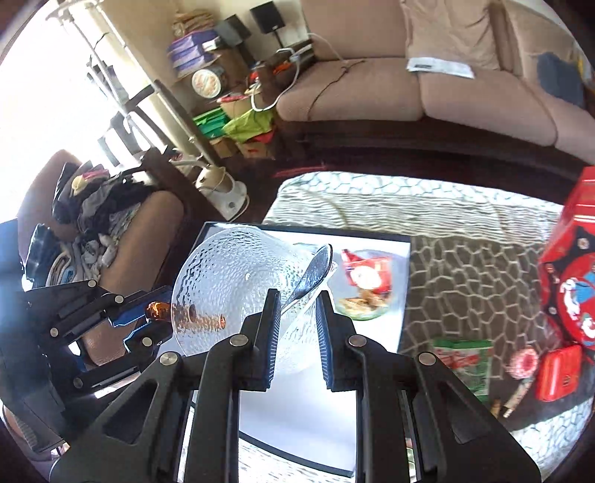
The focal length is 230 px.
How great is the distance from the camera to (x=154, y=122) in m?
1.086

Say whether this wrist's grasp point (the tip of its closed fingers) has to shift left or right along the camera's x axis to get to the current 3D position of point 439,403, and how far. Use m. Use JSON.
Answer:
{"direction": "right", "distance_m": 0.040}

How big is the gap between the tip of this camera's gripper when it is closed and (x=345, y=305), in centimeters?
16.0

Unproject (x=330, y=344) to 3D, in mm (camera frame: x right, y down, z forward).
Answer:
(13, 39, 78)

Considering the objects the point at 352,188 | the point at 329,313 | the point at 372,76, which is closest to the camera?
the point at 329,313

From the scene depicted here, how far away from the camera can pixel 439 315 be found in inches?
10.99

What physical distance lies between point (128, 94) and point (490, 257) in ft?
4.775

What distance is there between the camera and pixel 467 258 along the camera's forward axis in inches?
11.86

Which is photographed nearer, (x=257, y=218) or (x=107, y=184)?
(x=107, y=184)

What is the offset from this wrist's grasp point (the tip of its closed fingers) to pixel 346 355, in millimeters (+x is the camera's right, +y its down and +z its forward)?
(17, 5, -56)

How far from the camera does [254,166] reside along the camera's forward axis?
1.336m

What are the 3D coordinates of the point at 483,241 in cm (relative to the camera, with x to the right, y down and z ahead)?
(32.5, 0.3, 30.1)

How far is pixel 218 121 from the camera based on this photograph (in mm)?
1252

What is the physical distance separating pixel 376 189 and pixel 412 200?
0.258 feet

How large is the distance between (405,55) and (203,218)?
126.6 centimetres

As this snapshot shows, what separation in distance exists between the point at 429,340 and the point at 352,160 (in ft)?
3.062

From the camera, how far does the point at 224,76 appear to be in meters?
1.174

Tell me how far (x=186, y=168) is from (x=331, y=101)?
78.5 centimetres

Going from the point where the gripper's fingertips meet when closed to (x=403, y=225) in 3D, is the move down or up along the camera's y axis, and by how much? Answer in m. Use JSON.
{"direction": "up", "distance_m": 0.061}

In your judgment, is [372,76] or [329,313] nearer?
[329,313]

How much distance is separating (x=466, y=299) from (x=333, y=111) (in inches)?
31.18

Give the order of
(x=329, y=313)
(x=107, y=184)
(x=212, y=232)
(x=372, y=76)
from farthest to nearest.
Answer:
1. (x=372, y=76)
2. (x=107, y=184)
3. (x=212, y=232)
4. (x=329, y=313)

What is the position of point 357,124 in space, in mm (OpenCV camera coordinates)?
(249, -466, 821)

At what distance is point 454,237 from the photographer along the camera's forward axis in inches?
12.88

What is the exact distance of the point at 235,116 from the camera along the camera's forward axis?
43.44 inches

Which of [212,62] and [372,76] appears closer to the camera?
[372,76]

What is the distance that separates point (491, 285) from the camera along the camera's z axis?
0.262m
